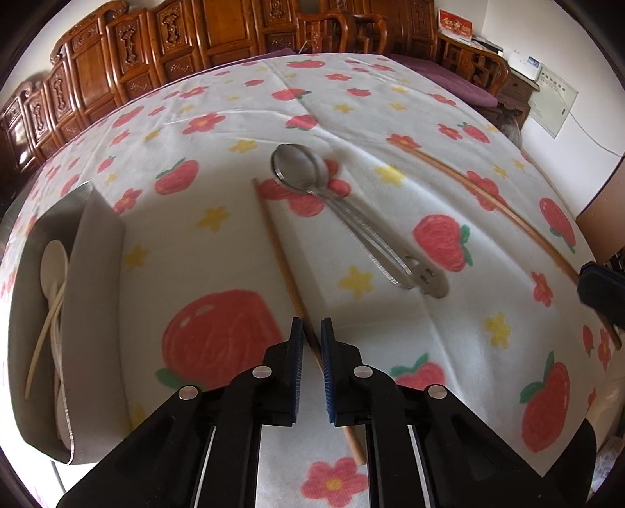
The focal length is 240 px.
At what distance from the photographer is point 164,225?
0.544 ft

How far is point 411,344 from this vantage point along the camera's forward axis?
0.125 meters

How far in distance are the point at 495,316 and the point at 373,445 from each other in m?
0.136

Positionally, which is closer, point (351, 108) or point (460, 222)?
point (460, 222)

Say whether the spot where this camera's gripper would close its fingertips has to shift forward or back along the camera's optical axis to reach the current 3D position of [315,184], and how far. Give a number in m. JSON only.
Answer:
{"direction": "forward", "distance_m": 0.045}

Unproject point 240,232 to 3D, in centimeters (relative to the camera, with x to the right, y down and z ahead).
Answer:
(-4.9, -2.3, 16.1)

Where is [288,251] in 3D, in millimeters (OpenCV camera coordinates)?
(-15, -9, 153)

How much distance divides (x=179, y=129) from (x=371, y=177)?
0.825 ft

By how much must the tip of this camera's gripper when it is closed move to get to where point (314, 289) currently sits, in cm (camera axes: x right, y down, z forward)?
(0.1, -2.1, 1.1)

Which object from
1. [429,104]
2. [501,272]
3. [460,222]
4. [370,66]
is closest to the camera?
[501,272]

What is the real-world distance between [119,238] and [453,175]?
31.0 cm

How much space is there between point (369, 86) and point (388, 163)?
0.716ft

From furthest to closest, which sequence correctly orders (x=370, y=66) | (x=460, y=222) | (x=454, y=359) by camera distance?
1. (x=370, y=66)
2. (x=460, y=222)
3. (x=454, y=359)

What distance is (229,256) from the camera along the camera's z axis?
0.152 metres

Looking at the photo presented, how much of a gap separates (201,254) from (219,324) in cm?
5.3

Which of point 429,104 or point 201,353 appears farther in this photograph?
point 429,104

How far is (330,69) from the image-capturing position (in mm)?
340

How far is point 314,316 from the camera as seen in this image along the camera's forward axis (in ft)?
0.439

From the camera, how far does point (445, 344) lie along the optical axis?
0.123 meters

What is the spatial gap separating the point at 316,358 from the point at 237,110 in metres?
0.299

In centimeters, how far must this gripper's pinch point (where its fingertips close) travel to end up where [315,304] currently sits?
1.5

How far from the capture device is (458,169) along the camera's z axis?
199 mm

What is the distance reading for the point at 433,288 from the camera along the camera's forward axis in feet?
0.458

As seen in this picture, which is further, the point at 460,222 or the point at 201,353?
the point at 460,222

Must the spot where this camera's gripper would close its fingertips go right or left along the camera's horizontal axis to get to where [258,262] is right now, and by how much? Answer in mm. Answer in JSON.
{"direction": "left", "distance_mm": 34}

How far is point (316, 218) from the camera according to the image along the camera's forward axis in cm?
16.5

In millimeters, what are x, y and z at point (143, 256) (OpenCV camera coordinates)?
(-130, -7, 152)
